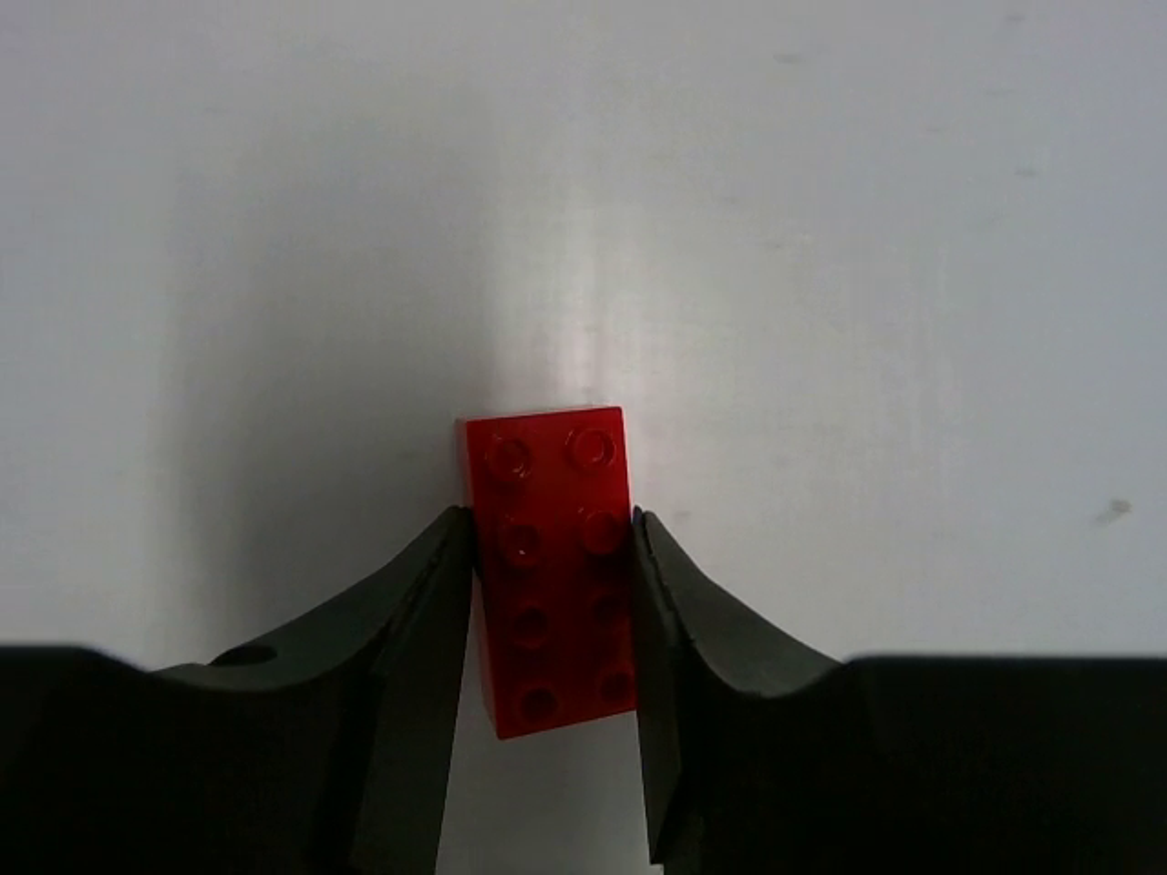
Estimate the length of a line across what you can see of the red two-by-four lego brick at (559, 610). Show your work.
Real span ≈ 6.2 cm
Edge pixels: (541, 414), (570, 724)
Span in the image = √((570 − 541)² + (724 − 414)²) = 311 px
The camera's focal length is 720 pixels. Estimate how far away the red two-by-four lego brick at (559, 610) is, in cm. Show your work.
Distance = focal length × real span / span in the image = 720 × 6.2 / 311 = 14.4 cm
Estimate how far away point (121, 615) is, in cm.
15.0
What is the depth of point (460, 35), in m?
0.15
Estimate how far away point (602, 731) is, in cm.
16.6
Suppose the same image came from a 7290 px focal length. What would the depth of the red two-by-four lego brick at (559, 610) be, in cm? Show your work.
Distance = focal length × real span / span in the image = 7290 × 6.2 / 311 = 145.3 cm
